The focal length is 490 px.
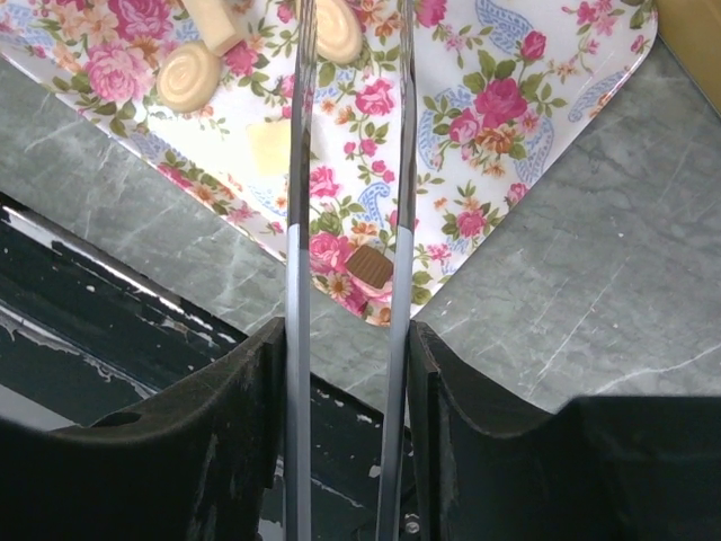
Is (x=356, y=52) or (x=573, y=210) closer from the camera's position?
(x=356, y=52)

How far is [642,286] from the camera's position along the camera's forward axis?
0.281 metres

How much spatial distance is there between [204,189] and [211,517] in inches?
8.63

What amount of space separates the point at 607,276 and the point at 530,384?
82 mm

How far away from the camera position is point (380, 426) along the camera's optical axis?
32.4 centimetres

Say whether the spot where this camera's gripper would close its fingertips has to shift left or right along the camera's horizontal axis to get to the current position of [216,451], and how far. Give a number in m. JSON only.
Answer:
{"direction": "left", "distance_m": 0.019}

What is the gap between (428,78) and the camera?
0.814 ft

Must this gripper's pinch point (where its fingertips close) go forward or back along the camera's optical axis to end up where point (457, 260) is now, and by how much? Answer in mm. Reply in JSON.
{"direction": "forward", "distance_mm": 118}

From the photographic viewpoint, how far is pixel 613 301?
0.285 m

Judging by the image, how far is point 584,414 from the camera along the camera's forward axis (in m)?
0.033

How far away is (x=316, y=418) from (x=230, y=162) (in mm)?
171

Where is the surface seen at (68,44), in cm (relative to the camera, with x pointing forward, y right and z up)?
(25.5, -15.3, 11.8)

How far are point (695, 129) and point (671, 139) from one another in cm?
1.2

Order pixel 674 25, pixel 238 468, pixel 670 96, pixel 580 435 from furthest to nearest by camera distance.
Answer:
pixel 670 96, pixel 674 25, pixel 238 468, pixel 580 435

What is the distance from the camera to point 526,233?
276 millimetres

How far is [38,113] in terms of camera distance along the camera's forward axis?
27.1cm

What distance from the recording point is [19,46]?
251 mm

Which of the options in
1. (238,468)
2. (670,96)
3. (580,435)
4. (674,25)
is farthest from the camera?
(670,96)

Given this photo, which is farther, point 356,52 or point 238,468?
point 356,52

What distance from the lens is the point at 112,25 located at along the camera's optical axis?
0.822ft

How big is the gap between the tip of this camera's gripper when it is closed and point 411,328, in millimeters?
25

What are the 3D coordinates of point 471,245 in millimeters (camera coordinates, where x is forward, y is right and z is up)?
(263, 60, 14)

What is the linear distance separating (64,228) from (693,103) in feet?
1.172

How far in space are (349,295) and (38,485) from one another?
0.242m

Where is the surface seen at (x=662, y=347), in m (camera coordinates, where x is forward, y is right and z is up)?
(0.293, 0.185, -0.047)

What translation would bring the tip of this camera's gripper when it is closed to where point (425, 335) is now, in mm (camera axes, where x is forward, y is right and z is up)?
(-26, 19, 2)
